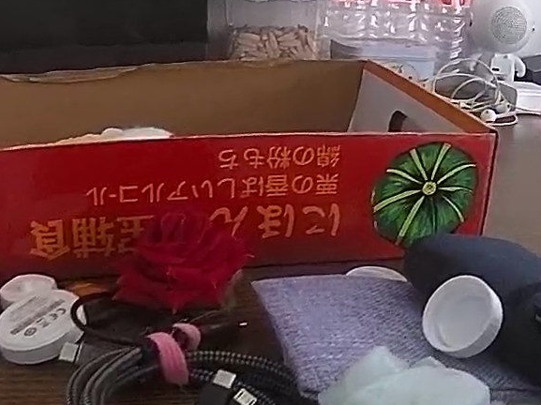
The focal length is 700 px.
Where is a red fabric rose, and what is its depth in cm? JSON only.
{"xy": [183, 262], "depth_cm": 28.6}
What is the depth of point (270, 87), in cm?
53.3
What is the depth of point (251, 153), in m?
0.32
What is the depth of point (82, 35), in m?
0.65
